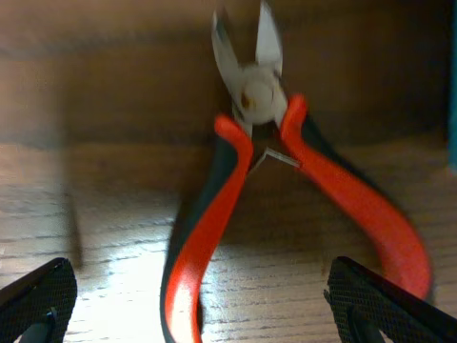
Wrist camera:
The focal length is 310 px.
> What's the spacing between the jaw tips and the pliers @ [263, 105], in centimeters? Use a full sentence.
The pliers @ [263, 105] is located 5.7 centimeters from the end effector's fingertips.
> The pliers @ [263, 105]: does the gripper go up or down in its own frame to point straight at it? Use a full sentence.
For pointing at the pliers @ [263, 105], the required vertical shift in the gripper's own frame is up.
